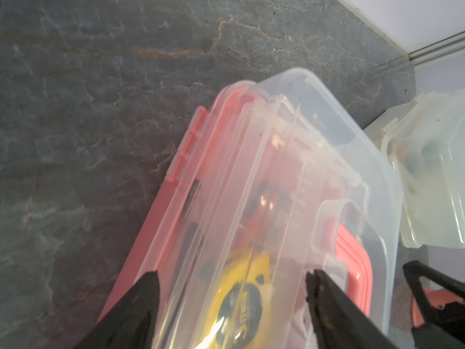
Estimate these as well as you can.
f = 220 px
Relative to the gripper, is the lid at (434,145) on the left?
No
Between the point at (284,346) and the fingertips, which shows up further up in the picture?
The fingertips
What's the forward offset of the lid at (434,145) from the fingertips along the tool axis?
6.5in
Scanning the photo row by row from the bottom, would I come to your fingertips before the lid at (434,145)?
Yes
